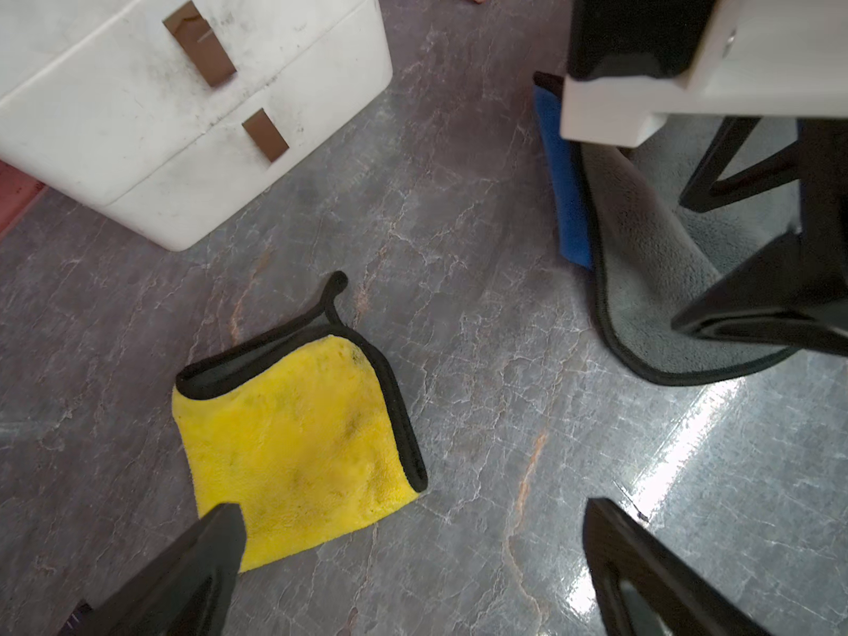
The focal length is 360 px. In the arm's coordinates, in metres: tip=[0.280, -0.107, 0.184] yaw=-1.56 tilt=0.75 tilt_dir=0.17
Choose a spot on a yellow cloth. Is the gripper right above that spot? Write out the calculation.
Yellow cloth: pixel (291, 442)
Going straight down, the gripper lands at: (449, 455)
Error right in the image ≈ -0.114 m
Error up in the image ≈ 0.009 m
Image right, in the arm's axes = (cos(yaw), sin(yaw)) = (cos(-1.56), sin(-1.56)) = (0.011, -1.000)
Image up, in the arm's axes = (-sin(yaw), cos(yaw)) = (1.000, 0.011)
Move = error right · image right + error up · image up = -0.114 · (0.011, -1.000) + 0.009 · (1.000, 0.011) = (0.008, 0.114) m
Goal = tip + move = (0.280, -0.107) + (0.008, 0.114) = (0.288, 0.007) m
Distance to move = √(0.008² + 0.114²) = 0.114 m
Lined up (within 0.02 m)? 0.114 ≥ 0.02, so no
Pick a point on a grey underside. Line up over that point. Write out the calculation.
Grey underside: pixel (673, 248)
Going straight down, the gripper lands at: (449, 455)
Error right in the image ≈ 0.163 m
Error up in the image ≈ 0.131 m
Image right, in the arm's axes = (cos(yaw), sin(yaw)) = (cos(-1.56), sin(-1.56)) = (0.011, -1.000)
Image up, in the arm's axes = (-sin(yaw), cos(yaw)) = (1.000, 0.011)
Move = error right · image right + error up · image up = 0.163 · (0.011, -1.000) + 0.131 · (1.000, 0.011) = (0.133, -0.162) m
Goal = tip + move = (0.280, -0.107) + (0.133, -0.162) = (0.413, -0.269) m
Distance to move = √(0.133² + (-0.162)²) = 0.210 m
Lined up before the move (within 0.02 m)? 0.210 ≥ 0.02, so no
